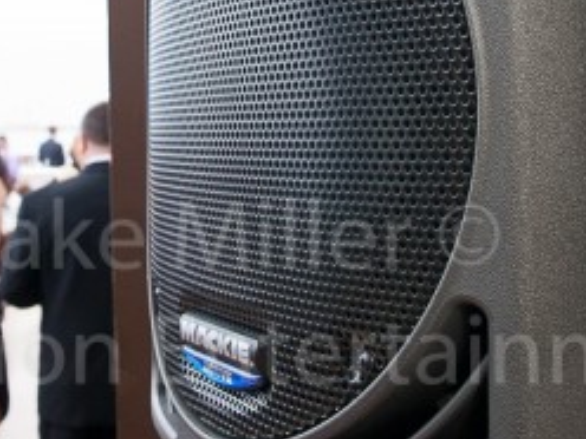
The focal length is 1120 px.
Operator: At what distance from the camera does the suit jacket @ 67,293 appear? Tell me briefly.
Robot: 130.7 inches or so.
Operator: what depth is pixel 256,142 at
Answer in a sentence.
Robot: It's roughly 36.0 inches from the lens.
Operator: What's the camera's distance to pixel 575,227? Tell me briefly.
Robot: About 32.4 inches from the camera.
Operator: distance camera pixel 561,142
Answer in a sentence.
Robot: It's roughly 32.3 inches from the lens.
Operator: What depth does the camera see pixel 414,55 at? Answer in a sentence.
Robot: I'd estimate 33.0 inches.
